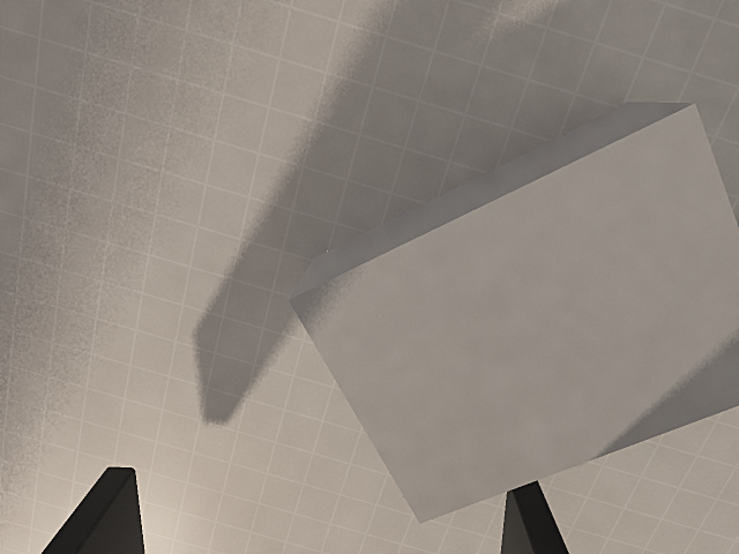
- nearest pick (the block at (538,309), the point at (165,167)): block at (538,309)
- the block at (538,309) → the point at (458,52) length (centimeters): 4.7
- the point at (534,132) depth from viewpoint (centimeters): 10.1
- 3D dist the point at (103,113) to the point at (222,498) (centimeters): 8.7
- the point at (169,484) camera range (centimeters): 13.0
- camera-to-point at (103,113) distance (centimeters): 10.5
- farther from camera (the point at (409,85) vs the point at (222,498)): point at (222,498)
- depth reading for the point at (458,52) (centimeters): 9.7
